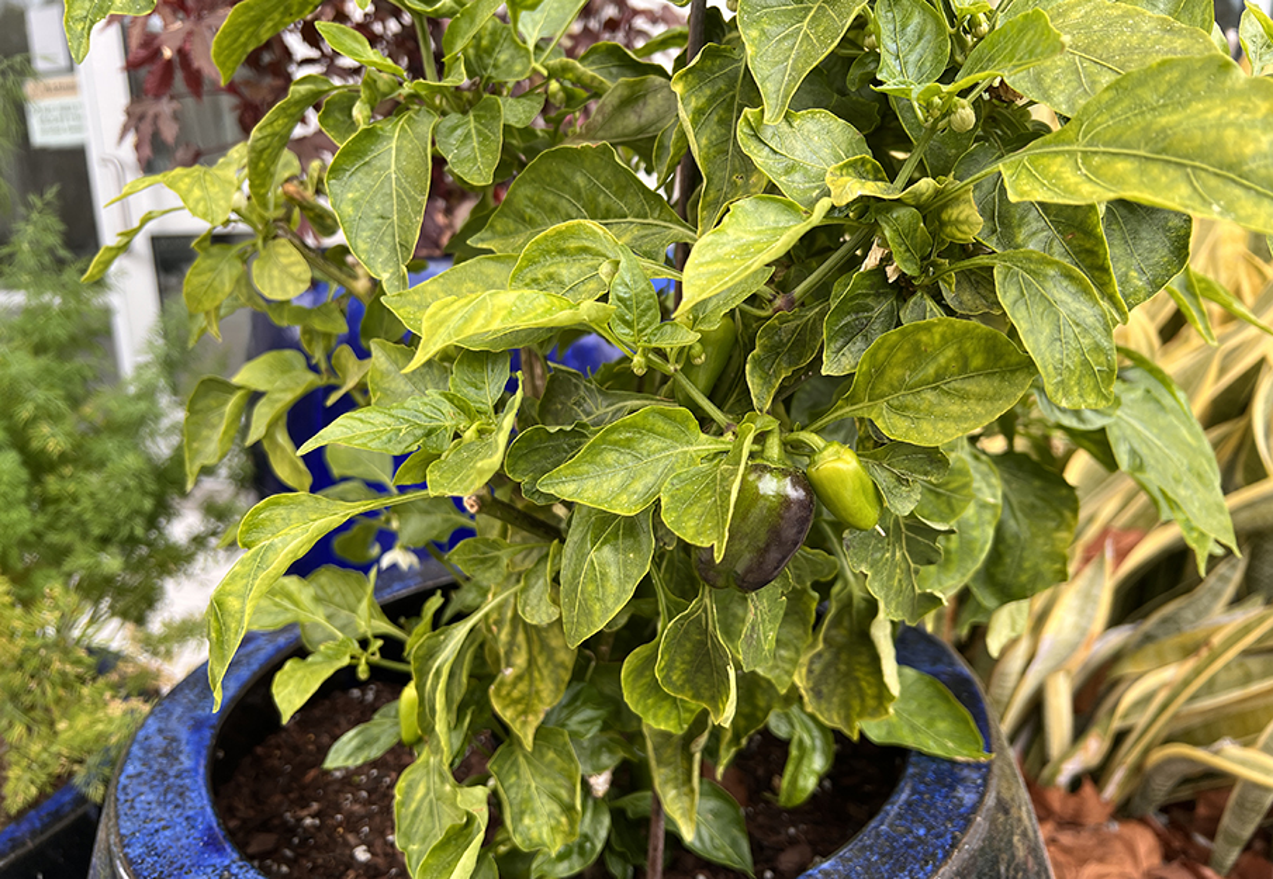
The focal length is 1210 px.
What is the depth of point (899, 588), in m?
0.484
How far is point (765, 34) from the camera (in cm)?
40.5
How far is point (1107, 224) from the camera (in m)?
0.416
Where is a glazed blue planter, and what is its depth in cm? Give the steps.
Pixel: (884, 850)
Edges: (117, 779), (1024, 800)
Apparent span = sqrt((1024 - 117)^2 + (800 - 779)^2) = 907 px
Actual span: about 43.2 cm
Depth = focal length * actual span / apparent span = 1210 * 43.2 / 907 = 57.6 cm
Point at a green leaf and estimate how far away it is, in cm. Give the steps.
Pixel: (584, 200)
Edges: (505, 197), (691, 231)
Apparent span = sqrt((691 - 505)^2 + (231 - 197)^2) = 189 px
Actual span: about 7.7 cm
Depth = focal length * actual span / apparent span = 1210 * 7.7 / 189 = 49.3 cm
